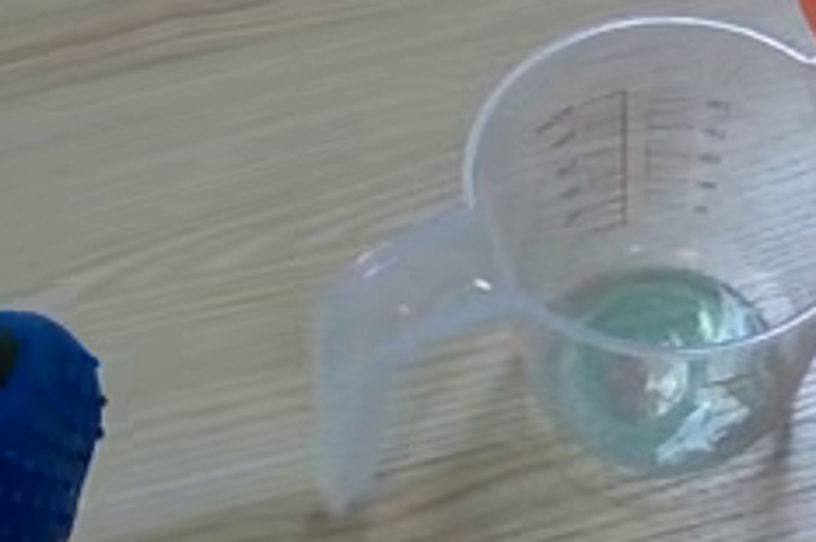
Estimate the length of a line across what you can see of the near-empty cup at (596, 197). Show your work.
Physical size ~ 11.1 cm
Edges: (579, 34), (626, 468)
Apparent size = sqrt((626 - 579)**2 + (468 - 34)**2) = 437 px
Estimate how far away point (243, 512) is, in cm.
36.0
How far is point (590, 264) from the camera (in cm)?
38.7
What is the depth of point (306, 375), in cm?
38.0
